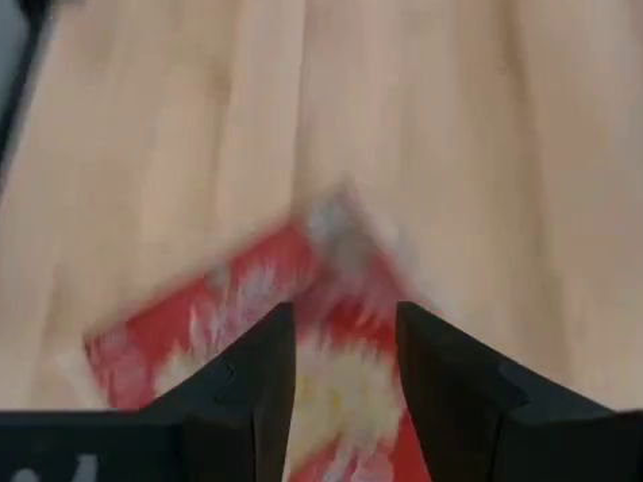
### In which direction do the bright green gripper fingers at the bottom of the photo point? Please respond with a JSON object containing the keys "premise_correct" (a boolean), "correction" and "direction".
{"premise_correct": false, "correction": "The gripper fingers are black, not bright green.", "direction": "upwards in the photo"}

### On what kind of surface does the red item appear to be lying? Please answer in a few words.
A light wooden surface

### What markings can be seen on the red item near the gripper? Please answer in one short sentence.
The red item bears blurred patches of pale yellow and white.

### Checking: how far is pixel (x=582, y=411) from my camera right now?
0.058m.

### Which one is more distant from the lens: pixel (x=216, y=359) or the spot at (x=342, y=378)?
The spot at (x=342, y=378).

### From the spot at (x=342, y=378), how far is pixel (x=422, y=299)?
0.064m.

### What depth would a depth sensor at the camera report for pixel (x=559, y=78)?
0.283m.

